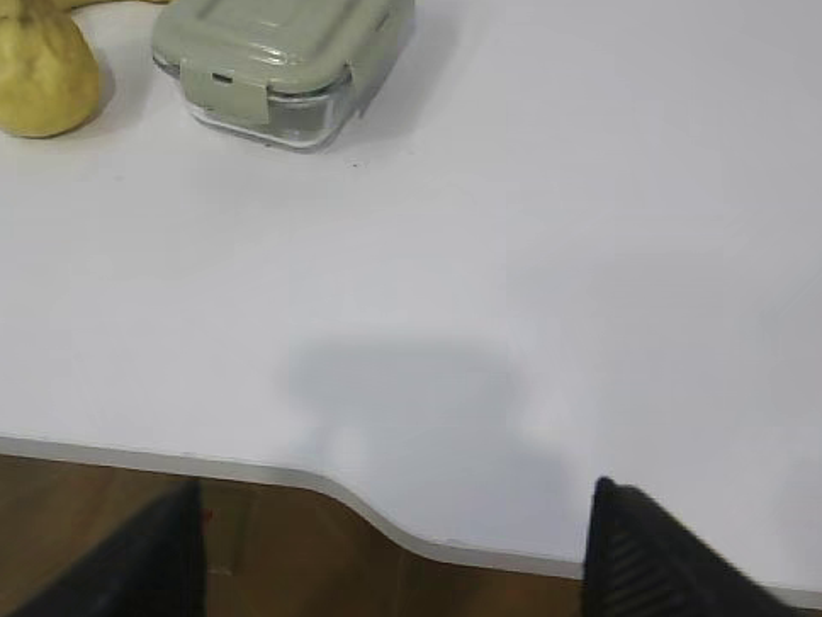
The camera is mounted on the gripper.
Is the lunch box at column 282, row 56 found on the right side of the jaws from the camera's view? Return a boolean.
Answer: false
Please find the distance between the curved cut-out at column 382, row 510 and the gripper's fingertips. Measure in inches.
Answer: 8.2
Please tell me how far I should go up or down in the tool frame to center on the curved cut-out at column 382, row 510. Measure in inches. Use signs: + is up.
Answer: -4.5
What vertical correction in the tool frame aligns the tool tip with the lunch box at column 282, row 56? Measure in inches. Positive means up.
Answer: 1.7
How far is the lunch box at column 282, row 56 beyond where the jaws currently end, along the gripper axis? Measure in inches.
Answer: 12.5
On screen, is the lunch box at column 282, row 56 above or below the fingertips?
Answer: above
